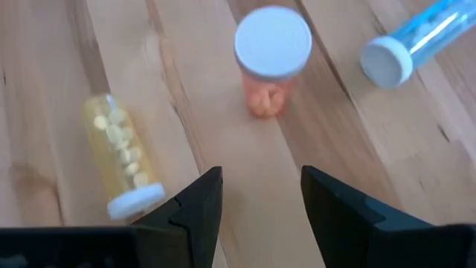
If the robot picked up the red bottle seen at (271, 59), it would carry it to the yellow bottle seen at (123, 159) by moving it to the left in the frame.
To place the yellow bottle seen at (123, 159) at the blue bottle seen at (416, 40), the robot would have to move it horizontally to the right in the image.
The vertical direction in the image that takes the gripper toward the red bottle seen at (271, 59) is up.
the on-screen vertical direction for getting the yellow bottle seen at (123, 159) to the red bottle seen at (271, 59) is up
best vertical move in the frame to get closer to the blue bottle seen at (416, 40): up
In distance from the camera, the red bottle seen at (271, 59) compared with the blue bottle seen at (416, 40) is closer.
